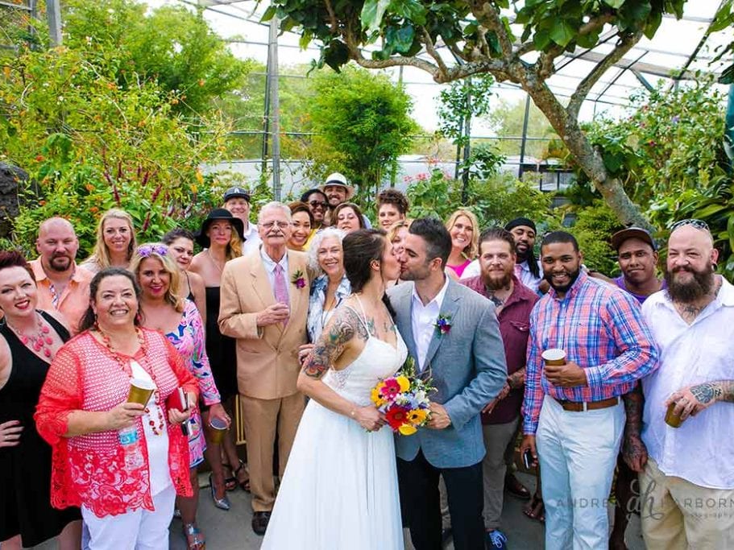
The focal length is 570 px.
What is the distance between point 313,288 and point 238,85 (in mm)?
11370

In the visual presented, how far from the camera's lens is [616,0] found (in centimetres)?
335

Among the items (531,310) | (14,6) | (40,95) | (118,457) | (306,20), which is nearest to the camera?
(118,457)

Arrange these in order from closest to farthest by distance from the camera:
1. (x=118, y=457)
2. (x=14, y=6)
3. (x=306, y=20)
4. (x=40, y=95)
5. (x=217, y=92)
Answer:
(x=118, y=457) → (x=306, y=20) → (x=40, y=95) → (x=14, y=6) → (x=217, y=92)

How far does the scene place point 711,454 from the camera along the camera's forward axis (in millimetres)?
2780

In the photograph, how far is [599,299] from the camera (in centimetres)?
307

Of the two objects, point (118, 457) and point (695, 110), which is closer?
point (118, 457)

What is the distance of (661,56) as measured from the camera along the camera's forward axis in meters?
13.7

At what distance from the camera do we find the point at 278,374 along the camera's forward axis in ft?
12.7

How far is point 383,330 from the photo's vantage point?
117 inches

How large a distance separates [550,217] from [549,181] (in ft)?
12.5

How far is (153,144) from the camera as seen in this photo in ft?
20.5

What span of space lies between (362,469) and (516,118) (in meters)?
16.2

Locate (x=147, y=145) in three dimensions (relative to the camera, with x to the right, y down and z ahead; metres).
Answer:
(-2.38, -1.40, 6.22)

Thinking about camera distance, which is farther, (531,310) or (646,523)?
(531,310)

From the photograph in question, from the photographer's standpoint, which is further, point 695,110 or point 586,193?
point 586,193

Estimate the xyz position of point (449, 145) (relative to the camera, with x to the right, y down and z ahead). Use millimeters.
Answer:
(2243, -3537, 15552)

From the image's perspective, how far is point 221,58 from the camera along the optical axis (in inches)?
533

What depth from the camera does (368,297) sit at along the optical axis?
2936mm

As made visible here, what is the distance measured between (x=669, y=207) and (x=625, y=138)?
10.2 feet

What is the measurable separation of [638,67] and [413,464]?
46.0ft

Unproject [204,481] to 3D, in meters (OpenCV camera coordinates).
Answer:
(-1.27, 1.61, 4.49)

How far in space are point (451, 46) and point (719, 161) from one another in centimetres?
250
